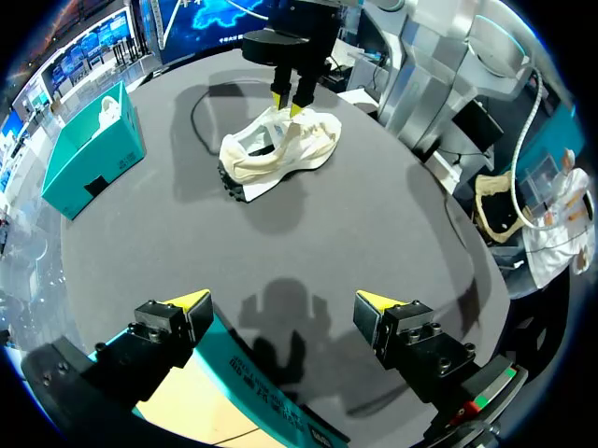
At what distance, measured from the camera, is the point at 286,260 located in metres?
0.32

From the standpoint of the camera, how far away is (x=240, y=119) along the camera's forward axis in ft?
1.47

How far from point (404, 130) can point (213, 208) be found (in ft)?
2.69

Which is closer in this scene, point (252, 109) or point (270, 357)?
point (270, 357)

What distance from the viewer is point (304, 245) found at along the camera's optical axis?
0.33 m

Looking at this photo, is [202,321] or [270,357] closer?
[202,321]

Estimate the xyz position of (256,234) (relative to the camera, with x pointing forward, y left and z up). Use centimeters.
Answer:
(32.9, 6.1, -1.9)

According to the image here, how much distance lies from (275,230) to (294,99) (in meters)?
0.21

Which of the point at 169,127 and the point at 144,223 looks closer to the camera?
the point at 144,223

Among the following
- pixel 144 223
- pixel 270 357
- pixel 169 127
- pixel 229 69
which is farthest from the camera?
pixel 229 69

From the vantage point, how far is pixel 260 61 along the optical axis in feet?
0.48

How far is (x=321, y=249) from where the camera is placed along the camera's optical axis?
1.082 ft

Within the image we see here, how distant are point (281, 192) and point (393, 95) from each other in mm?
737

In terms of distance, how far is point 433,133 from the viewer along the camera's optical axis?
0.65 meters

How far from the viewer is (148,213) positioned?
320 mm

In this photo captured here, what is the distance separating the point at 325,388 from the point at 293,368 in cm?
6.8

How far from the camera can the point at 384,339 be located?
0.07 meters

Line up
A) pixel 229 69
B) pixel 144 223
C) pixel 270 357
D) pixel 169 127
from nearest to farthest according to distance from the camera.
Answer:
pixel 270 357, pixel 144 223, pixel 169 127, pixel 229 69

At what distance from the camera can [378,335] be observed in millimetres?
74

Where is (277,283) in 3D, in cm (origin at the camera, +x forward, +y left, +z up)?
(30.0, 2.3, -9.4)

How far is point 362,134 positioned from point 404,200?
20.9cm

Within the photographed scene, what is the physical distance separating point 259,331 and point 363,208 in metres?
0.29

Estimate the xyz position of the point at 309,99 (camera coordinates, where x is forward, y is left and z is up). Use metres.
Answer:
(0.245, -0.024, 0.180)
